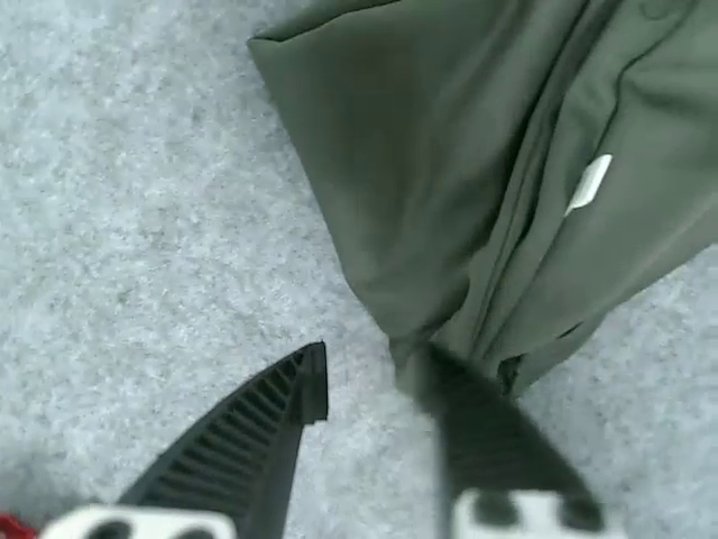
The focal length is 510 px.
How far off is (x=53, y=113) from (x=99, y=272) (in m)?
0.063

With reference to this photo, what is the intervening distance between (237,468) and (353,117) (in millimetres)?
136

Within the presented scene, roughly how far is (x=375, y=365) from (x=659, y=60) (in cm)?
15.2

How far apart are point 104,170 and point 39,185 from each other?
28 mm

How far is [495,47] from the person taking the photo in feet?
0.585

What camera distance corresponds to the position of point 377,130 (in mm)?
188

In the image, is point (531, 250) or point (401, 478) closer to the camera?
point (531, 250)

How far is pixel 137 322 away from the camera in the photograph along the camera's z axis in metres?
0.213

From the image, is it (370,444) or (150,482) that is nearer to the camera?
(150,482)

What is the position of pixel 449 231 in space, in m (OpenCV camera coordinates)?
(0.035, -0.015, 0.193)

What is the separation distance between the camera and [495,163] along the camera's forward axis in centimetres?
18.7

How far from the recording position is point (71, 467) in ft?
0.759

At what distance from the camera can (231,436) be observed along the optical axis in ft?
0.315

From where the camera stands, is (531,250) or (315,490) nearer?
(531,250)

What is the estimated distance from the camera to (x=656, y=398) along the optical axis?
20.6cm

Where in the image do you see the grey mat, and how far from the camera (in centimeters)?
(135, 225), 20.3 centimeters

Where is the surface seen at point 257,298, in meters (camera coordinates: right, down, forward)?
(-0.041, 0.011, 0.207)

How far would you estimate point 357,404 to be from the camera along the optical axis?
215 millimetres

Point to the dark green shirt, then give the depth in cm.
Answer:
(484, 170), 18.8 cm
